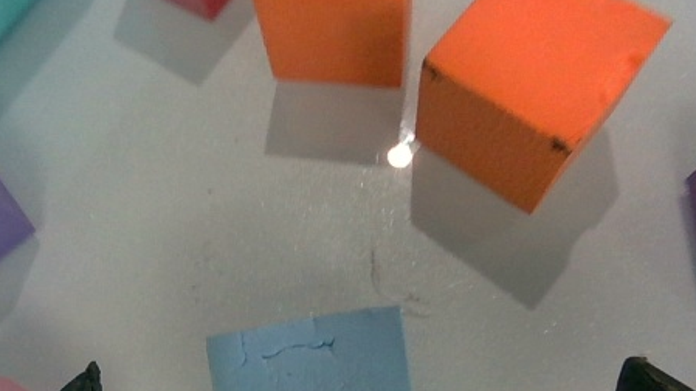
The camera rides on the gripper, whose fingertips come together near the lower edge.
Prompt: How far ahead of the fingertips is the block seen at 527,73, measured along the gripper's pointing direction? Report lengths in cm. Answer in JSON.
Response: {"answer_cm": 14}

Prompt: need to line the fingers up with the block seen at 527,73, which way, left or right? Answer in JSON.
Response: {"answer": "right"}

